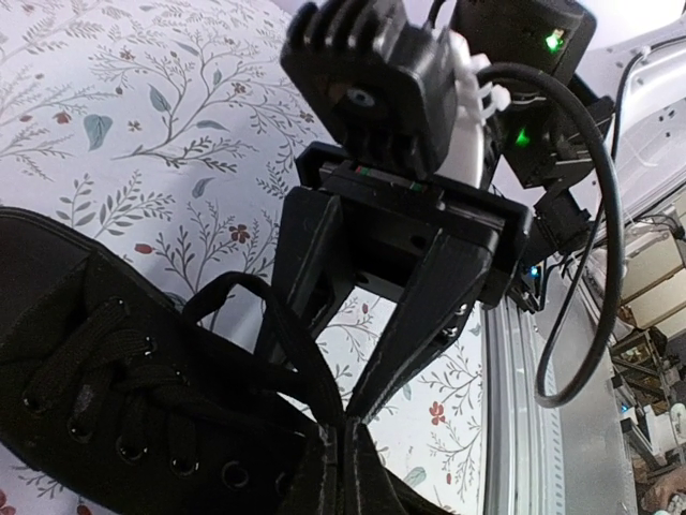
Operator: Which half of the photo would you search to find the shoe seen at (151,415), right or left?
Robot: left
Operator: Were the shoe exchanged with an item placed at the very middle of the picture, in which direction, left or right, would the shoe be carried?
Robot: right
